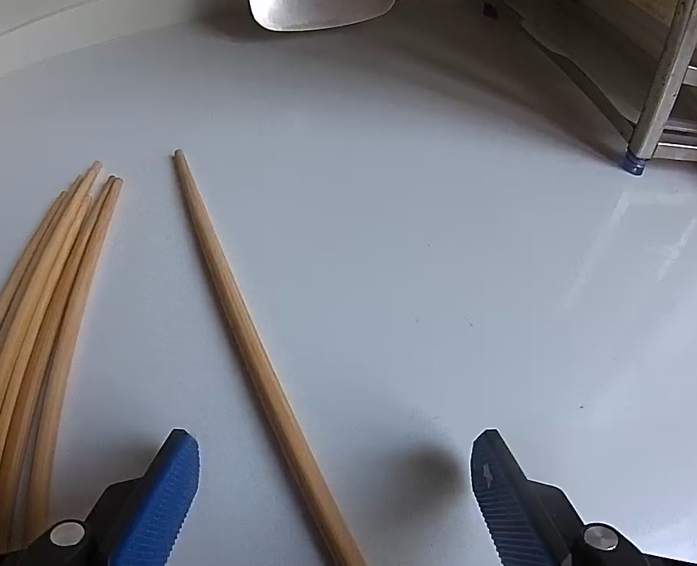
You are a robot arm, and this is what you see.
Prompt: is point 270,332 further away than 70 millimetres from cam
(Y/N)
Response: Y

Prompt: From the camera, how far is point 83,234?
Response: 173 millimetres

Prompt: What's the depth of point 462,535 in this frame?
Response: 108 millimetres

